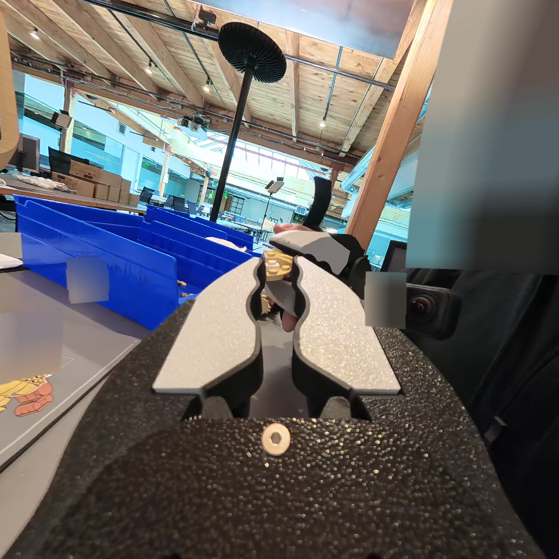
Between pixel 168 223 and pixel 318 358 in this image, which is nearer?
pixel 318 358

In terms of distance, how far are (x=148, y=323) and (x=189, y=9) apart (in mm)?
4671

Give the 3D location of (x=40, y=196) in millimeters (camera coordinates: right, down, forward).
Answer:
(-1485, -518, 1457)

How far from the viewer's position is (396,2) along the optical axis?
1600mm

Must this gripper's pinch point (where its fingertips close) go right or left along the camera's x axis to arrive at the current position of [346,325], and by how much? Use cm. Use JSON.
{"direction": "right", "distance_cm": 2.4}

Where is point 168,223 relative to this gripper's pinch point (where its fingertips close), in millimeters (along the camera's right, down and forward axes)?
(-328, -155, 550)

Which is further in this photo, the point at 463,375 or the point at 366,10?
the point at 366,10

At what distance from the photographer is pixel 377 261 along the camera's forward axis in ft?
15.644

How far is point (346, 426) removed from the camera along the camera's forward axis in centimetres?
5.1

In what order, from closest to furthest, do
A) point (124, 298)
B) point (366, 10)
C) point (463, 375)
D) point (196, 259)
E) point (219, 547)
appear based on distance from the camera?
point (219, 547) < point (463, 375) < point (124, 298) < point (196, 259) < point (366, 10)

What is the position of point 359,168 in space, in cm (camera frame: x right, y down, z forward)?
(159.4, -222.3, 469.4)

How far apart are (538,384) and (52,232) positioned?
1.771 ft

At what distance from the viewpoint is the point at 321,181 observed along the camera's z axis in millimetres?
247

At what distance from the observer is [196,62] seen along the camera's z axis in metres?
4.296

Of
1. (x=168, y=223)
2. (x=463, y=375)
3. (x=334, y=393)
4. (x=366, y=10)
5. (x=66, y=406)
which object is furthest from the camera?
(x=366, y=10)

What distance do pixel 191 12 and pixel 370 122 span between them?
3.208 meters

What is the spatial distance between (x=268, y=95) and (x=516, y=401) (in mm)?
5831

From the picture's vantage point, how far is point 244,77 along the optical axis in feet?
4.616

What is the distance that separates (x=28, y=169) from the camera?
7.046 ft

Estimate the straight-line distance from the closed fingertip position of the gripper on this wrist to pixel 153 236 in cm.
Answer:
46.2

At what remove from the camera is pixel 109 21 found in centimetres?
396.4

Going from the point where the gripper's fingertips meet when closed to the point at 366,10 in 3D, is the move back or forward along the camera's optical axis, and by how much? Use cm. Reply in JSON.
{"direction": "forward", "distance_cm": 147.6}

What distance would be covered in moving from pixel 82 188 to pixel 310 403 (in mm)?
2719

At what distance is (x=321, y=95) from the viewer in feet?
13.532

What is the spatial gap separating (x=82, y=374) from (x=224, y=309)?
0.631 feet

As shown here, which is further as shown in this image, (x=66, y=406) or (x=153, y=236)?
(x=153, y=236)

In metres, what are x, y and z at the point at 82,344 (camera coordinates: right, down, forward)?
(-0.194, 0.064, 0.230)
